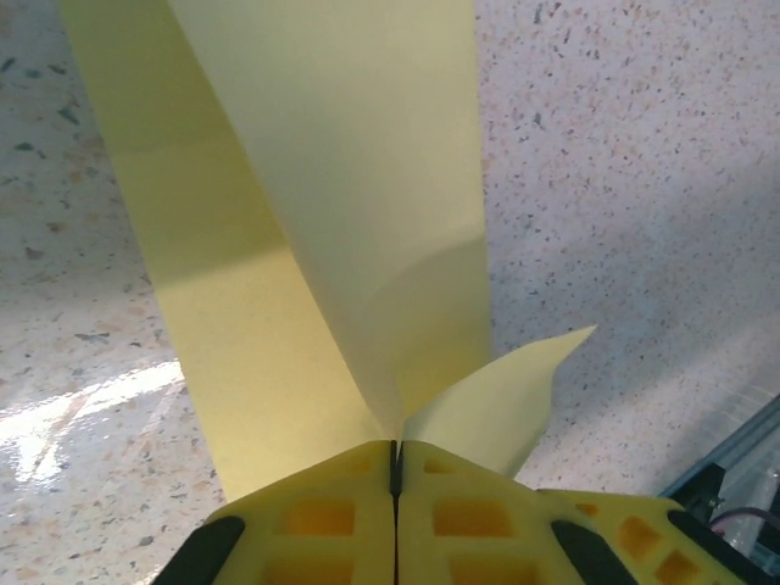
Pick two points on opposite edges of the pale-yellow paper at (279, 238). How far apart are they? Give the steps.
Actual size ≈ 10.4 cm
Edges: (152, 282), (479, 171)
Size in pixels = √((479 − 152)² + (282 − 171)²) = 345 px
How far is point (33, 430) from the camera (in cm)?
11.0
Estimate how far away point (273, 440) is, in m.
0.148
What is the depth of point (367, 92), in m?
0.128
